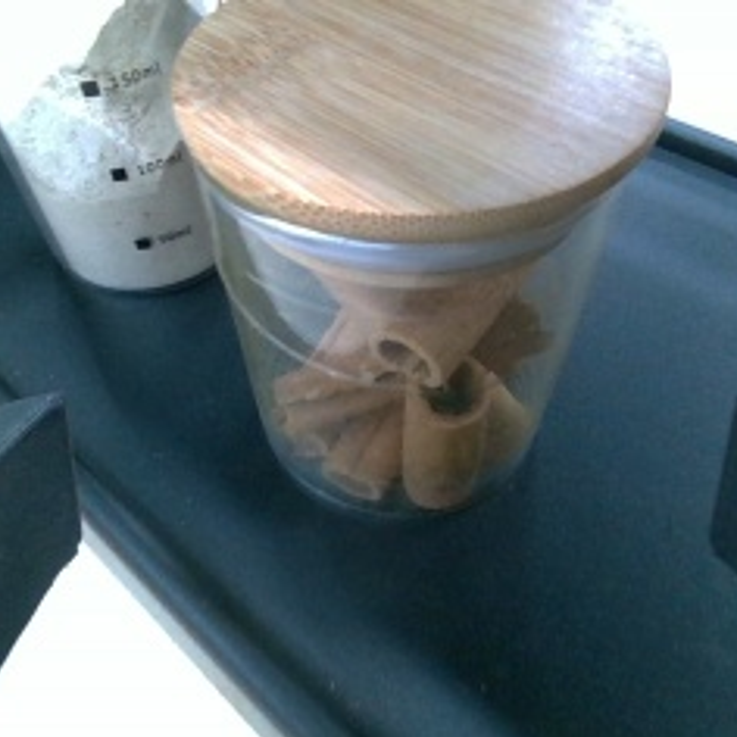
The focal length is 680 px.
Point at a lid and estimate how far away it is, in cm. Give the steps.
Location: (404, 120)
Edges: (179, 121), (663, 121)
Span in the image = 663 - 179 = 484 px
Physical span ≈ 6.0 cm
Distance = focal length × physical span / span in the image = 680 × 6.0 / 484 = 8.4 cm
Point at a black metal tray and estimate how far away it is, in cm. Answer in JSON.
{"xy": [535, 619], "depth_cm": 13.1}
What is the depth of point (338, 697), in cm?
12.4
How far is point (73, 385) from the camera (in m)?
0.17
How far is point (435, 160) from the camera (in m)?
0.08
